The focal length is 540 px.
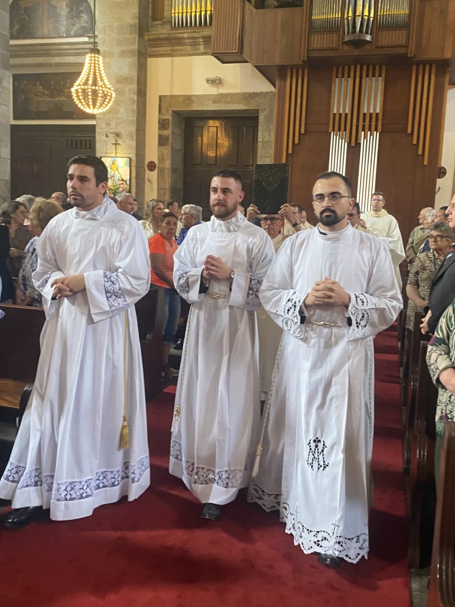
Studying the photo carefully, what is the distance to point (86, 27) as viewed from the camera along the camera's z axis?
38.2 feet

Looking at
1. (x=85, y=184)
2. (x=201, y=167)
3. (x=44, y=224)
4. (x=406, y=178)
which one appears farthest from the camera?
(x=201, y=167)

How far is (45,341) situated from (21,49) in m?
11.3

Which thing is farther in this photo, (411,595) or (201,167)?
(201,167)

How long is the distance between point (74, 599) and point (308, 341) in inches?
62.8

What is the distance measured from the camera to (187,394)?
3299 mm

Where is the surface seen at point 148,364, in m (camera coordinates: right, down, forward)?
(-0.71, 0.54, 4.87)

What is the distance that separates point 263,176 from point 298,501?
258 centimetres

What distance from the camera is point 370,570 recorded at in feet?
8.71

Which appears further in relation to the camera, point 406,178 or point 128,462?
point 406,178

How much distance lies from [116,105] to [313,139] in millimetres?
4201

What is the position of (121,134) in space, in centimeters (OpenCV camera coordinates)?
(-219, -348, 1112)

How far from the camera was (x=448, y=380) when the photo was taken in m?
2.29

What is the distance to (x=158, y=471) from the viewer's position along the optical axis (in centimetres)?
362

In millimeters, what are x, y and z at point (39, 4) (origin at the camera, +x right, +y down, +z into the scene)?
(-4160, -6627, 11906)

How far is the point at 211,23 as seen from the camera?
10.5 m

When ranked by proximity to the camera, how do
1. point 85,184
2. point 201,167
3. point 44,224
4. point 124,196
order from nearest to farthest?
point 85,184, point 44,224, point 124,196, point 201,167

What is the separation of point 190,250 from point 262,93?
833 centimetres

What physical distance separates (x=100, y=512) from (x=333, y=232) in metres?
2.01

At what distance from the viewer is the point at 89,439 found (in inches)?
118

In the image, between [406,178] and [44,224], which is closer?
[44,224]

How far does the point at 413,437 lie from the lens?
3.06 metres

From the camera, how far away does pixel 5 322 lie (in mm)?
3725
